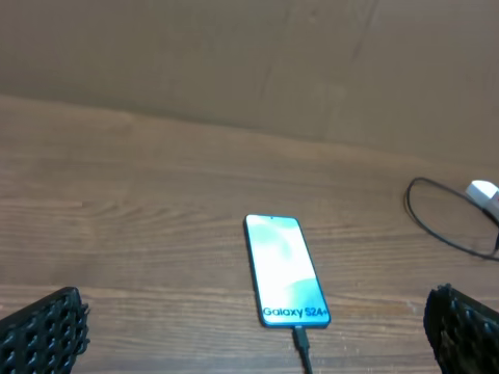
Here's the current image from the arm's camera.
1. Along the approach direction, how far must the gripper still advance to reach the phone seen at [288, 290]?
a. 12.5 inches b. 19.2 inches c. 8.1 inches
c.
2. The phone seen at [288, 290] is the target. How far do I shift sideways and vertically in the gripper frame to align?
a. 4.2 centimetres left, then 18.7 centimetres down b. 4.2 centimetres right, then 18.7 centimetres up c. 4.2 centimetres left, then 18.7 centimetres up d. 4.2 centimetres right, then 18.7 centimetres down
d.
